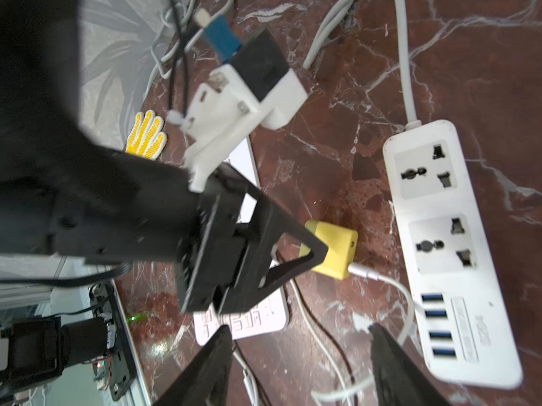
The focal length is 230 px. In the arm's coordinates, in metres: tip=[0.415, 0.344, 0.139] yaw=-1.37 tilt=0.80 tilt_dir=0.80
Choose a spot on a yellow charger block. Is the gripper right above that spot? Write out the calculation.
Yellow charger block: at (337, 237)
Where the gripper would land: (372, 289)
Offset right in the picture: about -0.021 m
Offset up in the picture: about 0.041 m
Picture right, in the arm's axes = (cos(yaw), sin(yaw)) = (cos(-1.37), sin(-1.37)) = (0.199, -0.980)
Picture up, in the arm's axes = (-sin(yaw), cos(yaw)) = (0.980, 0.199)
Move = offset right * picture right + offset up * picture up = -0.021 * (0.199, -0.980) + 0.041 * (0.980, 0.199) = (0.036, 0.029) m
Goal = tip + move = (0.415, 0.344) + (0.036, 0.029) = (0.451, 0.373) m
Distance to move = sqrt(0.036^2 + 0.029^2) = 0.046 m
Lined up (within 0.02 m)? 0.046 >= 0.02, so no
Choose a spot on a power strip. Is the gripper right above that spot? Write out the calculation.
Power strip: at (461, 317)
Where the gripper would land: (372, 289)
Offset right in the picture: about 0.062 m
Offset up in the picture: about -0.006 m
Picture right, in the arm's axes = (cos(yaw), sin(yaw)) = (cos(-1.37), sin(-1.37)) = (0.199, -0.980)
Picture up, in the arm's axes = (-sin(yaw), cos(yaw)) = (0.980, 0.199)
Move = offset right * picture right + offset up * picture up = 0.062 * (0.199, -0.980) + (-0.006) * (0.980, 0.199) = (0.006, -0.062) m
Goal = tip + move = (0.415, 0.344) + (0.006, -0.062) = (0.421, 0.282) m
Distance to move = sqrt(0.006^2 + (-0.062)^2) = 0.062 m
Lined up (within 0.02 m)? 0.062 >= 0.02, so no
